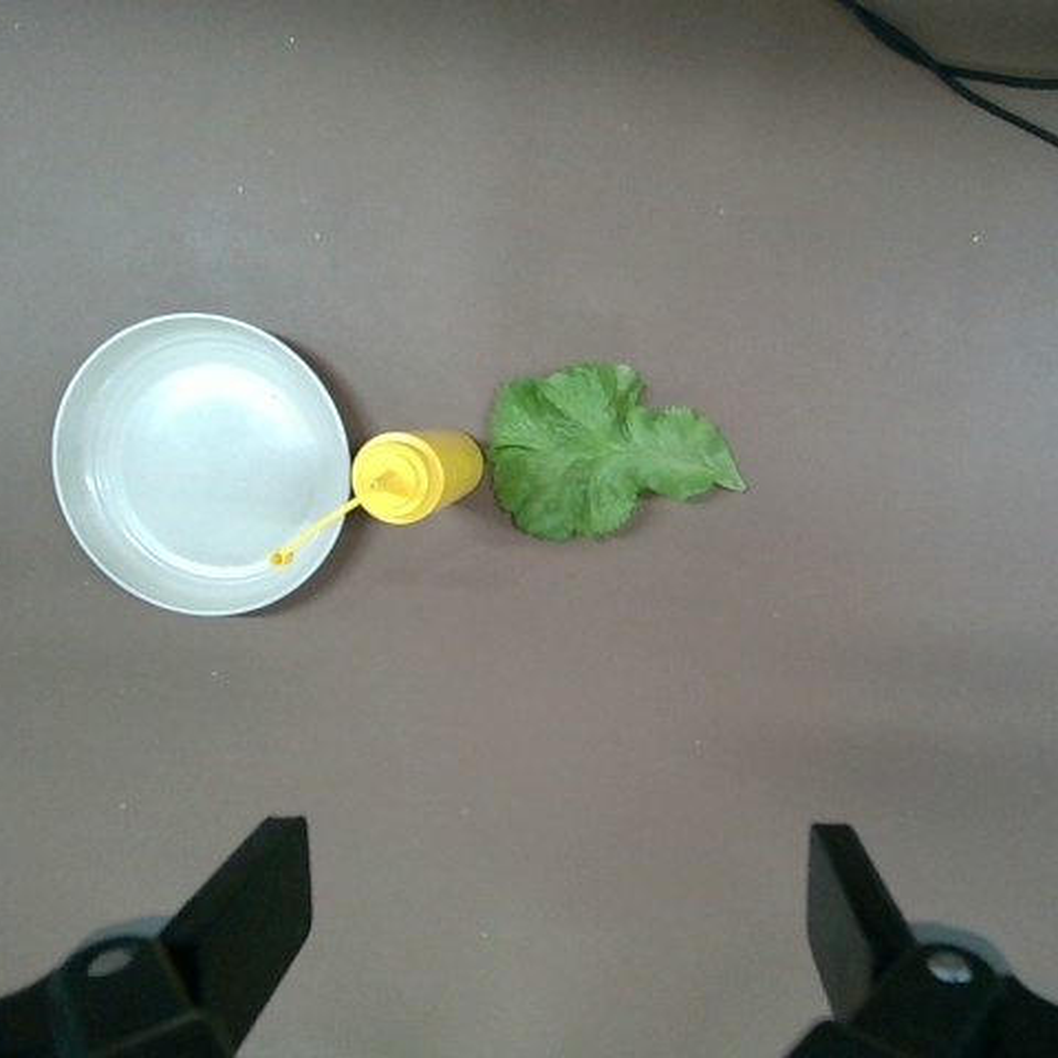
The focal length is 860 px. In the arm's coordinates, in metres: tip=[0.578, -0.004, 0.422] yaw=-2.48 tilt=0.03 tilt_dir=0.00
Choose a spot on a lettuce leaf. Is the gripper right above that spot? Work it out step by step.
Lettuce leaf: at (580, 450)
Going straight down, the gripper lands at: (615, 559)
Gap right in the picture ≈ -0.022 m
Gap up in the picture ≈ 0.074 m
Picture right, in the arm's axes = (cos(yaw), sin(yaw)) = (cos(-2.48), sin(-2.48)) = (-0.789, -0.614)
Picture up, in the arm's axes = (-sin(yaw), cos(yaw)) = (0.614, -0.789)
Move = gap right * picture right + gap up * picture up = -0.022 * (-0.789, -0.614) + 0.074 * (0.614, -0.789) = (0.063, -0.045) m
New position = tip + move = (0.578, -0.004) + (0.063, -0.045) = (0.641, -0.049) m
Distance to move = sqrt(0.063^2 + (-0.045)^2) = 0.077 m
Lined up (within 0.02 m)? 0.077 >= 0.02, so no
